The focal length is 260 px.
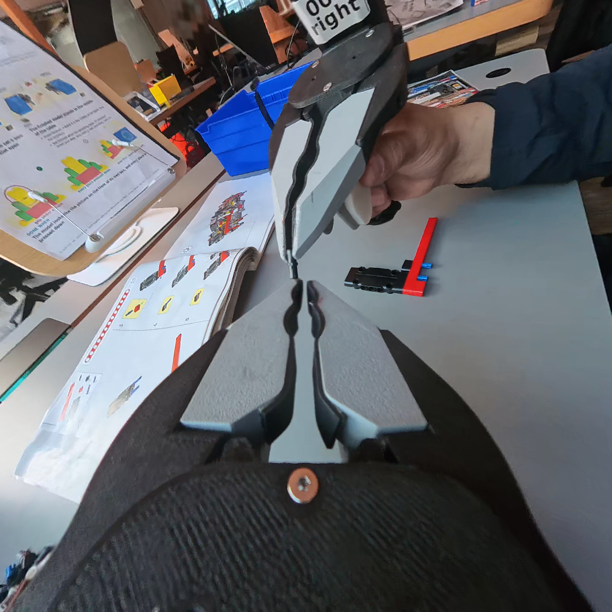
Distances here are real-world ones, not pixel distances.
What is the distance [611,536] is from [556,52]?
47.36 inches

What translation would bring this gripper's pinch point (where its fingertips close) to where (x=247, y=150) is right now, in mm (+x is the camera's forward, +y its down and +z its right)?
(350, -289, -113)

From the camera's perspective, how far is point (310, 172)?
0.138 meters

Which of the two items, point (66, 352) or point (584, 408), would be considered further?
point (66, 352)

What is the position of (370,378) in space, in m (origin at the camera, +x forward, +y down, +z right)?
(0.077, 0.022, 0.019)

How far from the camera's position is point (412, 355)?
85 millimetres

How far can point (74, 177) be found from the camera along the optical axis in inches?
15.30

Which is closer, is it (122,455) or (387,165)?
(122,455)

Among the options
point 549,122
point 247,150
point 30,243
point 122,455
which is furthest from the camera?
point 247,150

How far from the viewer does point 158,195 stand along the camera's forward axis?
46.1cm

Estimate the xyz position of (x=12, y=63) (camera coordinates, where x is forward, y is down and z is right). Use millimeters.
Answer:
(382, -361, -436)

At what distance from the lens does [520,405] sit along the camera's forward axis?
0.503ft

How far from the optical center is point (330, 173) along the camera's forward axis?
0.131 metres

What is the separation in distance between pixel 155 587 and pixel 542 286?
25.8cm

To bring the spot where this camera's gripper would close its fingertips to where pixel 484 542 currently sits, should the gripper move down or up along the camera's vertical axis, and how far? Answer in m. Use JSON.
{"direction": "down", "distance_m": 0.055}

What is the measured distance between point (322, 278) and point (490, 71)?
0.521 metres

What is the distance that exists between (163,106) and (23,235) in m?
2.058

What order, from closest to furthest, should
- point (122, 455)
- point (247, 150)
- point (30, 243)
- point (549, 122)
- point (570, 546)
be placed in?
point (122, 455)
point (570, 546)
point (549, 122)
point (30, 243)
point (247, 150)

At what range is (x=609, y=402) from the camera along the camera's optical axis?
0.141 metres

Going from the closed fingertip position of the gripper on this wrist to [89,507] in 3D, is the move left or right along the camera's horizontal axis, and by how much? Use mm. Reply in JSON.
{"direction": "left", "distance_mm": 42}

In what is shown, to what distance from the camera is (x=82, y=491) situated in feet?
0.695

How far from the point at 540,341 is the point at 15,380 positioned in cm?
59.2

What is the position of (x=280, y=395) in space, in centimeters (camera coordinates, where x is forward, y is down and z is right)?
(7.2, 2.5, -0.7)

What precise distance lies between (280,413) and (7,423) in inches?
16.85

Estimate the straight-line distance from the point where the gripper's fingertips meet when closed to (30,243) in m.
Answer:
0.413

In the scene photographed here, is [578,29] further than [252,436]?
Yes

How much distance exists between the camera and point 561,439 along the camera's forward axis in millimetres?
139
